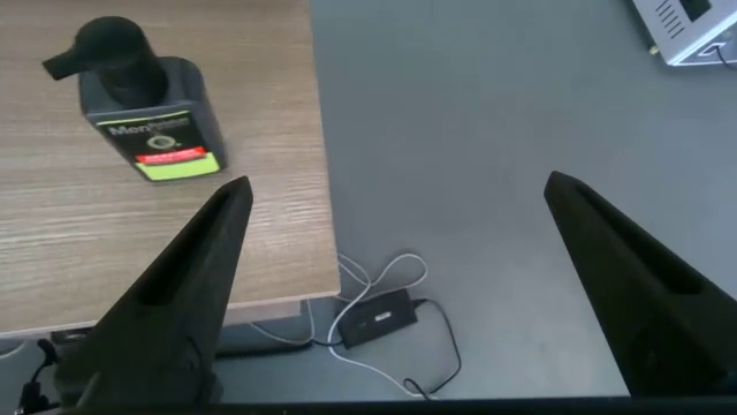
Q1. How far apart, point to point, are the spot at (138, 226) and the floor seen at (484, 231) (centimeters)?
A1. 100.6 centimeters.

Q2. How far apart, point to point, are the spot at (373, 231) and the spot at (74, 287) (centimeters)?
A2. 82.3 centimeters.

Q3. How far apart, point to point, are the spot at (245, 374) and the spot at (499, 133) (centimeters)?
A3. 105.3 centimeters.

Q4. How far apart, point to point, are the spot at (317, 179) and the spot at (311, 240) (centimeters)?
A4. 5.6 centimeters.

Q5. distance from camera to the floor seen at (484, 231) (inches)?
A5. 44.9 inches.

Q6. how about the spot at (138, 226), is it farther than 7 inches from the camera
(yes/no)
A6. Yes.

